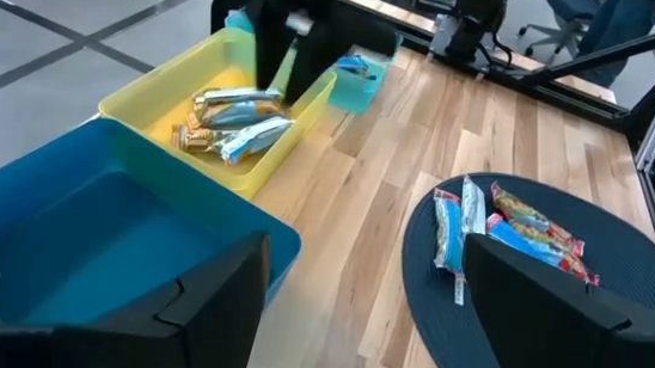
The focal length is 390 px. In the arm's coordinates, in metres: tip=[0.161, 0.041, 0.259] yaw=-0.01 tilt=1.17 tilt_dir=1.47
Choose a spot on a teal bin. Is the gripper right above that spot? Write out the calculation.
Teal bin: at (96, 218)
Spot straight below the gripper: below the image
Gap right in the image ~ -0.210 m
Gap up in the image ~ 0.192 m
Image right, in the arm's axes = (cos(yaw), sin(yaw)) = (cos(-0.01), sin(-0.01)) = (1.000, -0.010)
Image up, in the arm's axes = (-sin(yaw), cos(yaw)) = (0.010, 1.000)
Move = gap right * image right + gap up * image up = -0.210 * (1.000, -0.010) + 0.192 * (0.010, 1.000) = (-0.208, 0.194) m
Goal = tip + move = (0.161, 0.041) + (-0.208, 0.194) = (-0.047, 0.235) m
Distance to move = sqrt((-0.208)**2 + 0.194**2) = 0.284 m
Lined up (within 0.02 m)? 0.284 >= 0.02, so no
